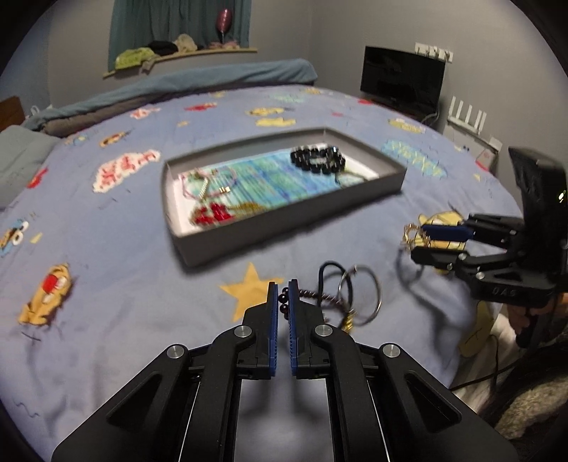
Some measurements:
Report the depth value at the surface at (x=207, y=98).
80.4 centimeters
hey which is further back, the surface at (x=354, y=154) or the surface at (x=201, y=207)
the surface at (x=354, y=154)
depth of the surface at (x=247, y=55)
175.3 centimeters
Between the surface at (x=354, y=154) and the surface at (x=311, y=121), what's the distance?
24.1 centimeters
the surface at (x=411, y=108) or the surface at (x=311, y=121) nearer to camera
the surface at (x=311, y=121)
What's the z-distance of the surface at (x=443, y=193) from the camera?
29.8 centimeters
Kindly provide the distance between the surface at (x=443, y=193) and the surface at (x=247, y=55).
245.3 centimeters
